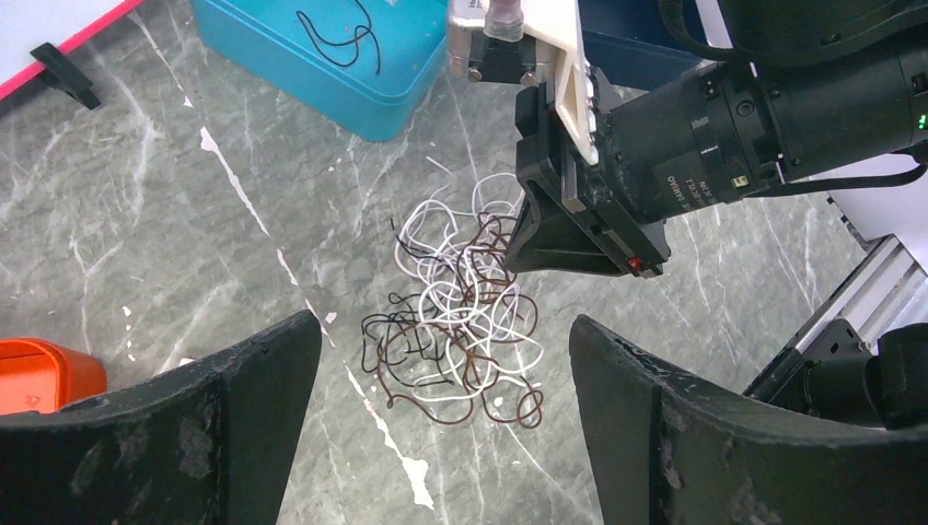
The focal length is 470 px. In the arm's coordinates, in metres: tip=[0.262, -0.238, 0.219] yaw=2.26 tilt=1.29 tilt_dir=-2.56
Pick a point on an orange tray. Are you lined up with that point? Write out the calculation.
Orange tray: pixel (62, 382)
Spot straight below the gripper: (358, 394)
Offset right in the picture: about -0.155 m
Offset up in the picture: about -0.007 m (as if seen from straight overhead; perspective puts the point's pixel above the landing spot)
Picture right, in the arm's axes = (cos(yaw), sin(yaw)) = (cos(2.26), sin(2.26)) = (-0.636, 0.772)
Picture up, in the arm's axes = (-sin(yaw), cos(yaw)) = (-0.772, -0.636)
Move = offset right * picture right + offset up * picture up = -0.155 * (-0.636, 0.772) + (-0.007) * (-0.772, -0.636) = (0.104, -0.115) m
Target = tip + move = (0.262, -0.238) + (0.104, -0.115) = (0.366, -0.353) m
Length of the move = sqrt(0.104^2 + (-0.115)^2) = 0.155 m
Lined up (within 0.02 m)? 0.155 >= 0.02, so no
